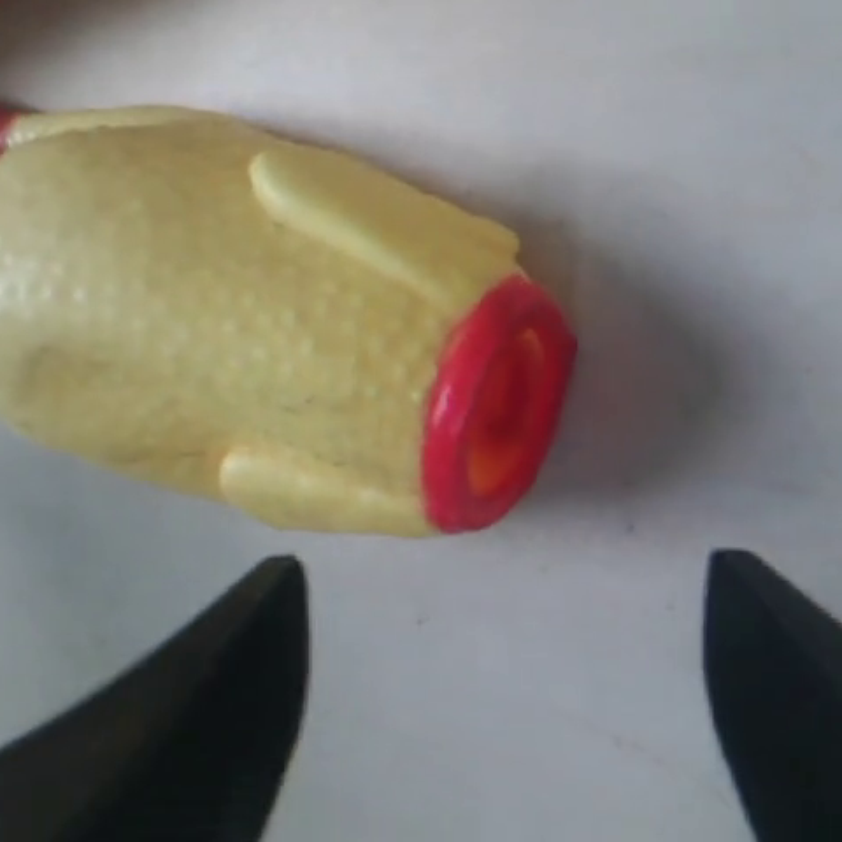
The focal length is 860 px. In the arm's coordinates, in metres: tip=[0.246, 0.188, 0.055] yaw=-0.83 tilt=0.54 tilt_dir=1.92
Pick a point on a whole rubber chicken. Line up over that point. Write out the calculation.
Whole rubber chicken: at (206, 306)
Where the gripper would land: (656, 494)
Gap right in the image ≈ -0.061 m
Gap up in the image ≈ 0.040 m
Image right, in the arm's axes = (cos(yaw), sin(yaw)) = (cos(-0.83), sin(-0.83)) = (0.675, -0.738)
Image up, in the arm's axes = (-sin(yaw), cos(yaw)) = (0.738, 0.675)
Move = gap right × image right + gap up × image up = -0.061 × (0.675, -0.738) + 0.040 × (0.738, 0.675) = (-0.012, 0.072) m
New position = tip + move = (0.246, 0.188) + (-0.012, 0.072) = (0.234, 0.260) m
Distance to move = √((-0.012)² + 0.072²) = 0.073 m
Lined up before moving (within 0.02 m)? 0.073 ≥ 0.02, so no
